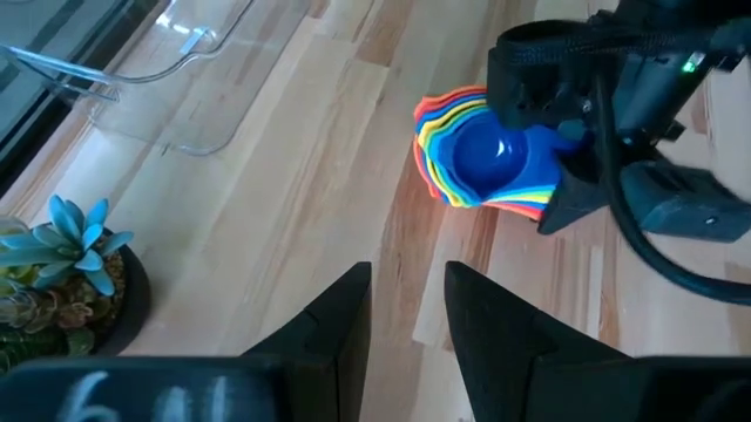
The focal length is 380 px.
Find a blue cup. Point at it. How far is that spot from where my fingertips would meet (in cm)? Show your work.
Where the fingertips would meet: at (413, 280), depth ≈ 11.0 cm
Blue cup: at (487, 157), depth ≈ 25.6 cm
Ahead = object depth - fingertip depth = 25.6 - 11.0 = 14.6 cm
Right of the fingertips ≈ 6.4 cm
Down from the fingertips ≈ -5.7 cm
Total distance = √(ahead² + right² + down²) = √(14.6² + 6.4² + (-5.7)²) = 16.9 cm
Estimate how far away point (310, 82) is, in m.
0.377
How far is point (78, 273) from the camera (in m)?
0.209
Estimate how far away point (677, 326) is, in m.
0.283
